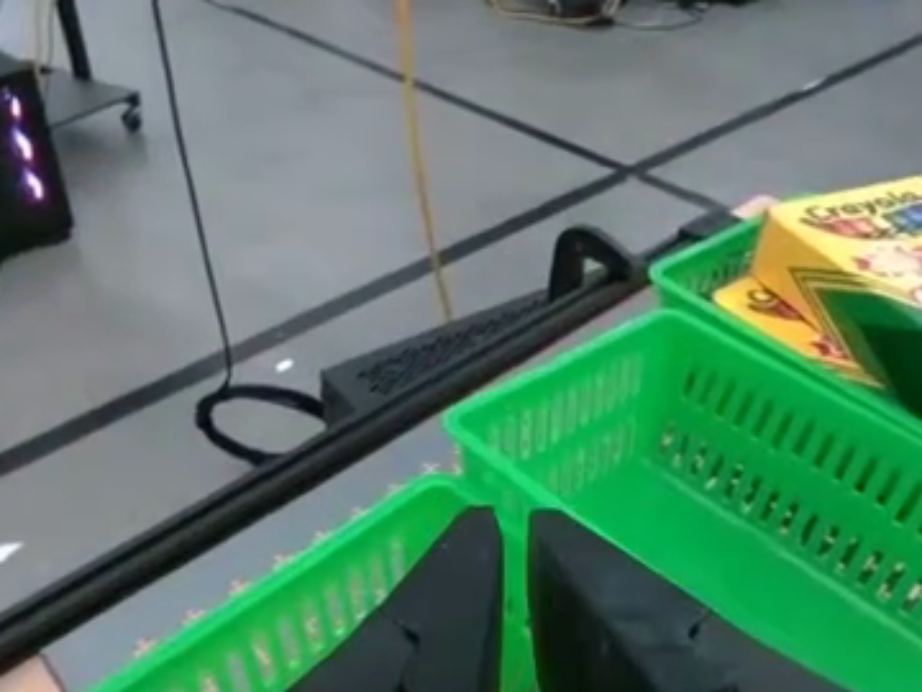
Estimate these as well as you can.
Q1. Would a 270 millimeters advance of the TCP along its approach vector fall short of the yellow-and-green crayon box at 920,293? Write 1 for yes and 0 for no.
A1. 0

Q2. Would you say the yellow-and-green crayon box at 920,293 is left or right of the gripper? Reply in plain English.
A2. Relative to my fingers, the yellow-and-green crayon box at 920,293 is on my right.

